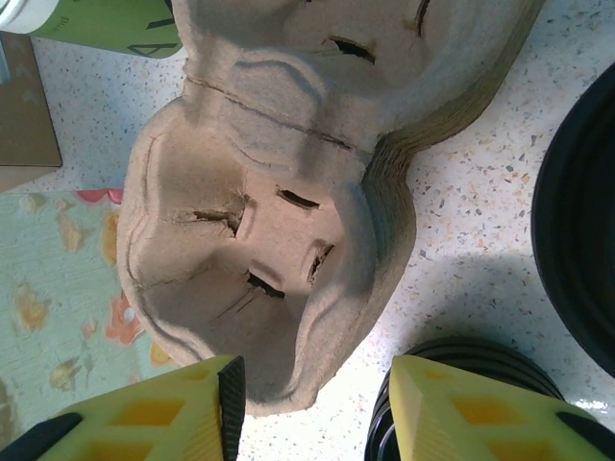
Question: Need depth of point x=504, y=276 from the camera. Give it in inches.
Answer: approx. 7.3 inches

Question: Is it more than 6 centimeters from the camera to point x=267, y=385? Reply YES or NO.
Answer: YES

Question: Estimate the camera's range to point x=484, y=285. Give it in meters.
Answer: approx. 0.191 meters

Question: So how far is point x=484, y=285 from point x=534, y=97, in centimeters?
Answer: approx. 9.2 centimeters

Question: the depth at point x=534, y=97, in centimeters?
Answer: approx. 16.9 centimeters

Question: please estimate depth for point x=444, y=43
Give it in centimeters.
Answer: approx. 9.2 centimeters

